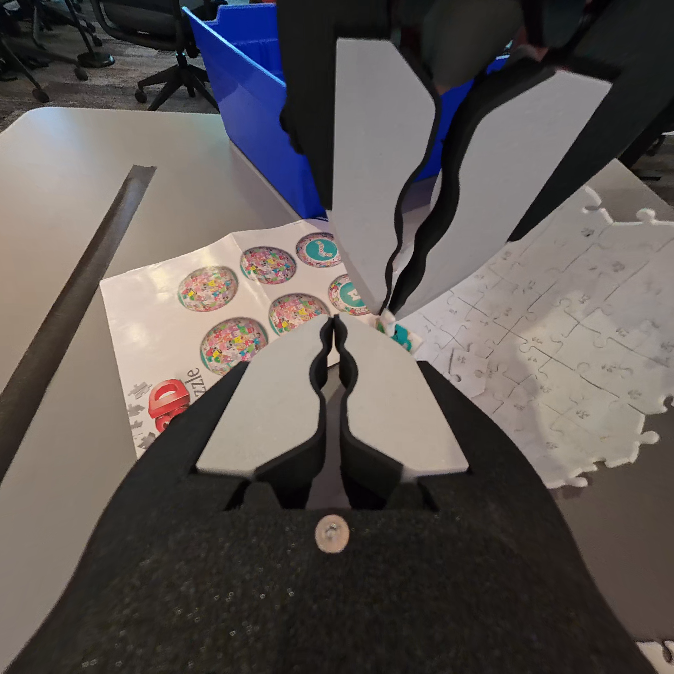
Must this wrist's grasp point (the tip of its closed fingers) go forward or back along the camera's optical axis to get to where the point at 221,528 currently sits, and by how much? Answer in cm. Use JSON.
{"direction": "back", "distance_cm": 9.4}

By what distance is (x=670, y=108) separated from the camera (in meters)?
1.17

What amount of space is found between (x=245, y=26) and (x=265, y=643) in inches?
17.58

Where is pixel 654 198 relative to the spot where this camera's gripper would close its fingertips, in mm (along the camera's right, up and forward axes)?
(376, 153, 190)

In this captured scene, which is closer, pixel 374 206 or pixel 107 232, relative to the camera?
pixel 374 206

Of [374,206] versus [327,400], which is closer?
[374,206]

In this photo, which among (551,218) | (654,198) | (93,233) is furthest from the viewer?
(654,198)

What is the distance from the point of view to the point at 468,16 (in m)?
0.07

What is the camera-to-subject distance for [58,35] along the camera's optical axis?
7.613 feet

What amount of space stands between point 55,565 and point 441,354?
0.23m

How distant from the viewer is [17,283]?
210 mm

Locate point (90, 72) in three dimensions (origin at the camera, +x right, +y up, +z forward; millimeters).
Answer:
(-1752, 1874, 2006)

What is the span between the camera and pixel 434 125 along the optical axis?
2.87 inches

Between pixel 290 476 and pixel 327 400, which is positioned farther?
pixel 327 400

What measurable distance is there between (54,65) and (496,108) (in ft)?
11.21

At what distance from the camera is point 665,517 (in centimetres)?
15.5

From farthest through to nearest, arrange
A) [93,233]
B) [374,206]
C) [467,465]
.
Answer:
[93,233] → [374,206] → [467,465]

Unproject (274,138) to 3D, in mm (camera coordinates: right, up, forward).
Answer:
(-52, 165, 235)

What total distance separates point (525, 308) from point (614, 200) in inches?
11.59

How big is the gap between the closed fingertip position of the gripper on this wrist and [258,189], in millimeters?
223

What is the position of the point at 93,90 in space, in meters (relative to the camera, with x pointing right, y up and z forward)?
(-1.609, 1.632, 1.869)

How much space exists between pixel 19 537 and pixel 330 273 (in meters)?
0.23

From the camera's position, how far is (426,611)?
0.04 m

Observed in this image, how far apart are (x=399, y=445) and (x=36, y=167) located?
0.43 m

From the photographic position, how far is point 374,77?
0.07 metres

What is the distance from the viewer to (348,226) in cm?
9.6

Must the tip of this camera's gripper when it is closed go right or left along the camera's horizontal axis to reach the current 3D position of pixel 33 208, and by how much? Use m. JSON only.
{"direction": "left", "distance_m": 0.272}
